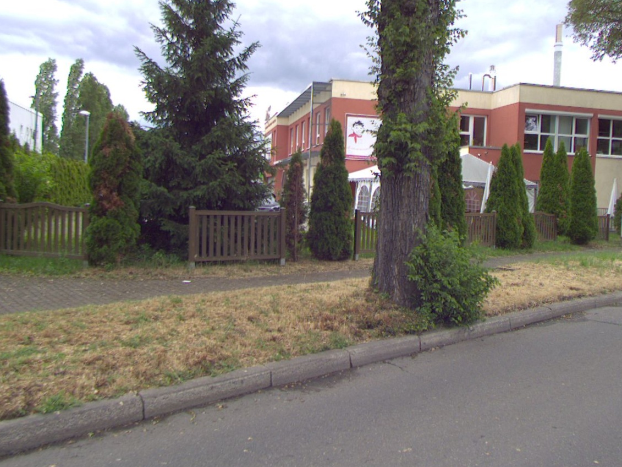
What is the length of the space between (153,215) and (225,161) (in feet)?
6.30

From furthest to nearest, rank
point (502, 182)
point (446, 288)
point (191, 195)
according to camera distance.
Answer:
point (502, 182) > point (191, 195) > point (446, 288)

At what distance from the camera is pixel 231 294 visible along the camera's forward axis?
23.0ft

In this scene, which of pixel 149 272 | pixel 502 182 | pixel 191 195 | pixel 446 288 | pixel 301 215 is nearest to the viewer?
pixel 446 288

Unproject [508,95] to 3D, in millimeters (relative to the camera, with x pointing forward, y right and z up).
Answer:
(27166, 9943, 6661)

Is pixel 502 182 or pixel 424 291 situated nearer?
pixel 424 291

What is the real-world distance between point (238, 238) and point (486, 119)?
21.0 metres

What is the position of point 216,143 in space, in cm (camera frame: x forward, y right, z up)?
(1132, -198, 181)

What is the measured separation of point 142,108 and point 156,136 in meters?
2.37

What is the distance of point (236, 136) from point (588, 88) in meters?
22.2

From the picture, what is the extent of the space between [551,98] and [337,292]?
23.6 metres

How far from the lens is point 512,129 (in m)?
26.8

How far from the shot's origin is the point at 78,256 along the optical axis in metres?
9.73

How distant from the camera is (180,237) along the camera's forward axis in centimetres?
1054

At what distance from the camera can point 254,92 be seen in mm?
12120

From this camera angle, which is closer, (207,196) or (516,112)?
(207,196)

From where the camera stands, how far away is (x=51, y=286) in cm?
801

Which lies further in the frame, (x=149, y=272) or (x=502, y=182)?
(x=502, y=182)

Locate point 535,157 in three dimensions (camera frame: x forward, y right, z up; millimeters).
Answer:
(26524, 10929, 3552)

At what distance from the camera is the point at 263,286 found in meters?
7.84

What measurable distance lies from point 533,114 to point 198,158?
2581cm

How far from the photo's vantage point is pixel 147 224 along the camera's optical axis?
38.3ft

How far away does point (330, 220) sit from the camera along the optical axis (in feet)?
38.5
